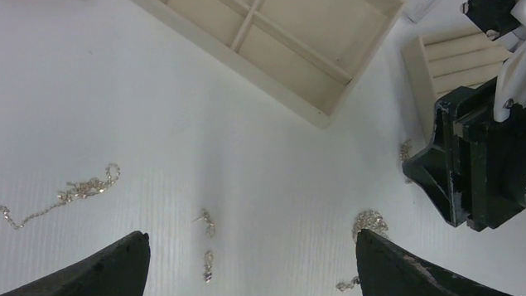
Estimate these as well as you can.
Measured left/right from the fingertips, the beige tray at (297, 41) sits 4 cm to the right.
